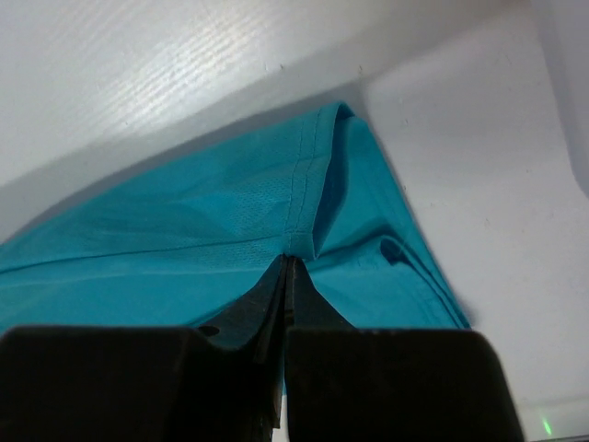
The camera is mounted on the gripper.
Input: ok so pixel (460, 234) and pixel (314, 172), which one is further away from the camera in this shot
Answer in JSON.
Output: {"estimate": "pixel (460, 234)"}
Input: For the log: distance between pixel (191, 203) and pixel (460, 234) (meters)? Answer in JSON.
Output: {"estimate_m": 0.175}
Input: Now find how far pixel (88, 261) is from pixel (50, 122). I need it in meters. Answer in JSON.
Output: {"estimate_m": 0.103}
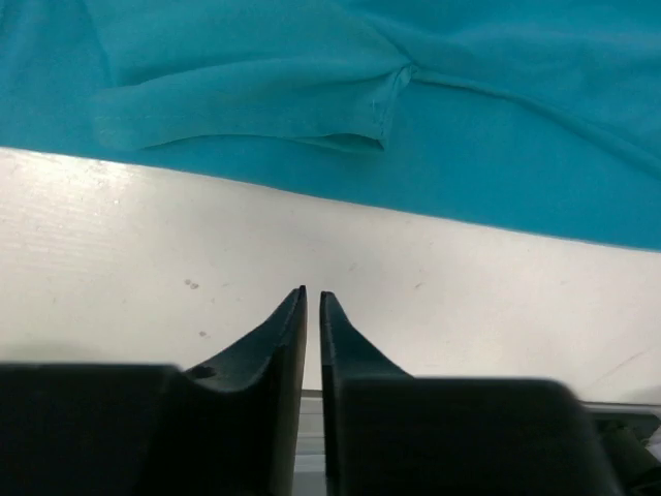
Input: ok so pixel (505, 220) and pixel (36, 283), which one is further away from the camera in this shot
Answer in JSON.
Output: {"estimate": "pixel (505, 220)"}
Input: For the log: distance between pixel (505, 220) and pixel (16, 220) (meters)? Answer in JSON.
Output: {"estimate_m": 0.309}
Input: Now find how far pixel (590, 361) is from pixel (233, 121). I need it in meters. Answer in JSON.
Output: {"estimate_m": 0.432}
